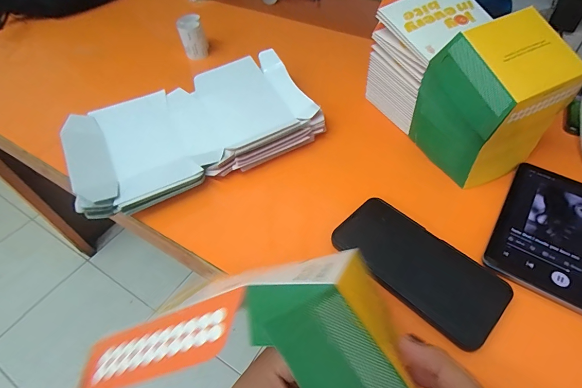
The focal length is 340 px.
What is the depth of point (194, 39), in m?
0.59
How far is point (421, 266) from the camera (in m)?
0.33
